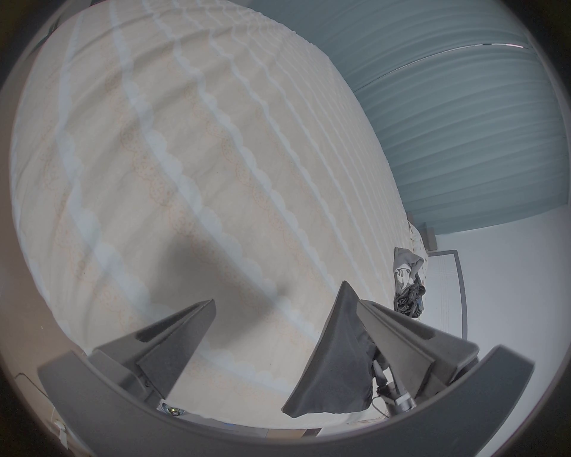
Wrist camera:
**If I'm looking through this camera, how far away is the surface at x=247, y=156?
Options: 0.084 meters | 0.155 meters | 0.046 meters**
0.155 meters

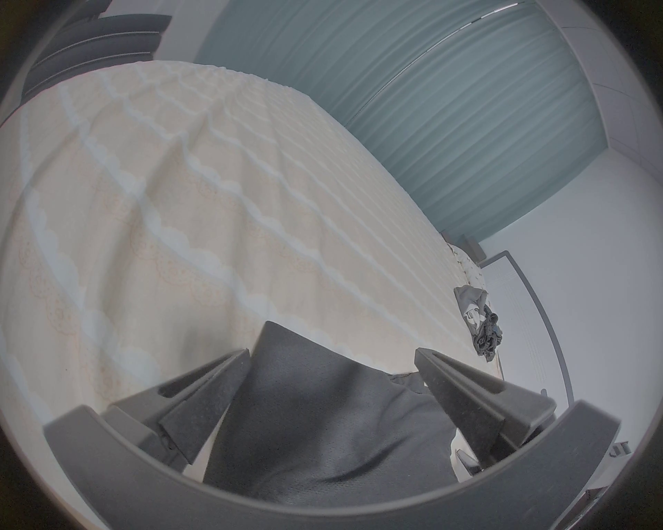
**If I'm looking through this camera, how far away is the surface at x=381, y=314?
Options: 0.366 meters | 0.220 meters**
0.220 meters

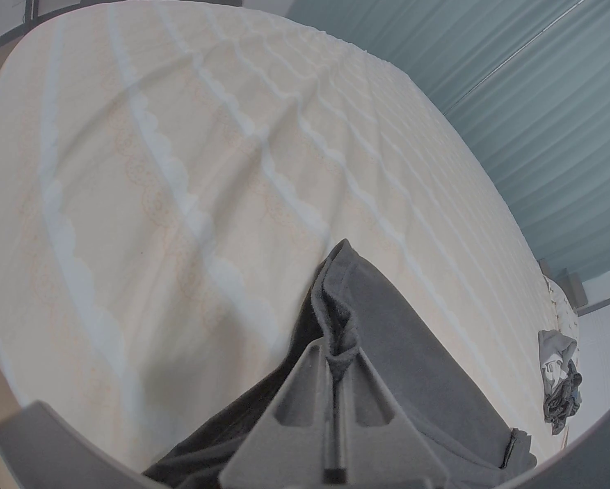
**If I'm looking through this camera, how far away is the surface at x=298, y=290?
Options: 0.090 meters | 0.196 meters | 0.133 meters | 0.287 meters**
0.133 meters

